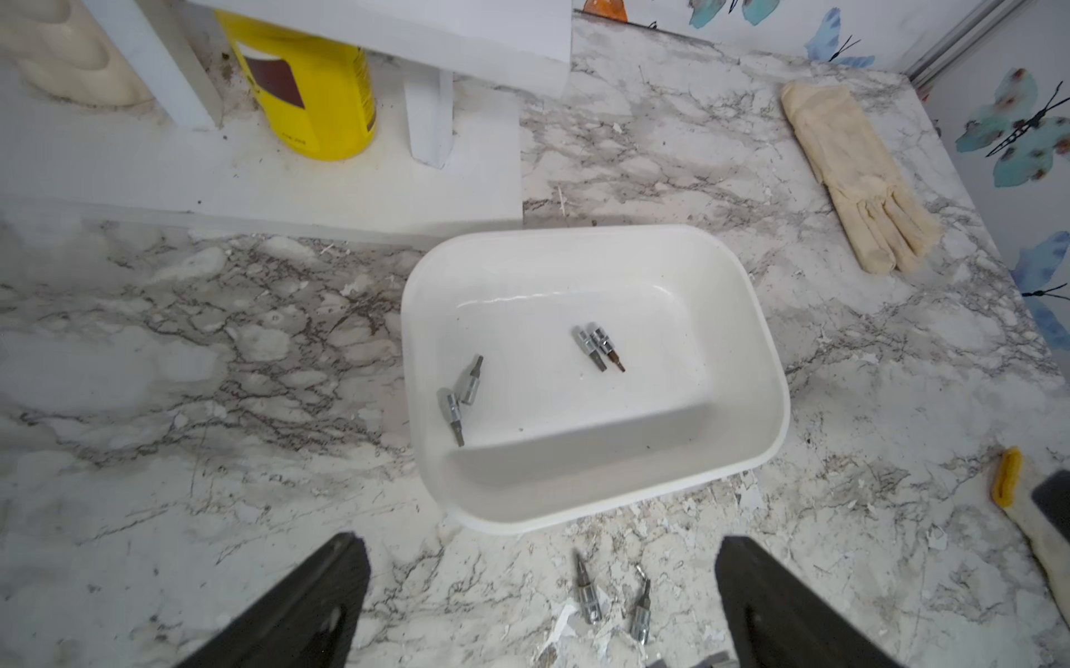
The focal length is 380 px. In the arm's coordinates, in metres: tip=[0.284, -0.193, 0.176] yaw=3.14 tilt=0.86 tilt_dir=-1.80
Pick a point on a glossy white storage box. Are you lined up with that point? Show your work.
Glossy white storage box: pixel (581, 441)
Going straight down, the gripper lands at: (488, 524)
Offset right in the picture ≈ 0.074 m
Offset up in the picture ≈ 0.046 m
Picture right, in the arm's axes = (cos(yaw), sin(yaw)) = (cos(3.14), sin(3.14)) = (-1.000, 0.002)
Picture up, in the arm's axes = (-sin(yaw), cos(yaw)) = (-0.002, -1.000)
Move = offset right × picture right + offset up × picture up = 0.074 × (-1.000, 0.002) + 0.046 × (-0.002, -1.000) = (-0.074, -0.046) m
Target = tip + move = (0.284, -0.193) + (-0.074, -0.046) = (0.210, -0.239) m
Distance to move = √((-0.074)² + (-0.046)²) = 0.087 m
Lined up (within 0.02 m)? 0.087 ≥ 0.02, so no
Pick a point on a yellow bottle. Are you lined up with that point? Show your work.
Yellow bottle: pixel (306, 73)
Going straight down, the gripper lands at: (488, 524)
Offset right in the picture ≈ -0.116 m
Offset up in the picture ≈ 0.222 m
Picture right, in the arm's axes = (cos(yaw), sin(yaw)) = (cos(3.14), sin(3.14)) = (-1.000, 0.002)
Picture up, in the arm's axes = (-sin(yaw), cos(yaw)) = (-0.002, -1.000)
Move = offset right × picture right + offset up × picture up = -0.116 × (-1.000, 0.002) + 0.222 × (-0.002, -1.000) = (0.116, -0.222) m
Target = tip + move = (0.284, -0.193) + (0.116, -0.222) = (0.400, -0.415) m
Distance to move = √(0.116² + (-0.222)²) = 0.250 m
Lined up (within 0.02 m)? 0.250 ≥ 0.02, so no
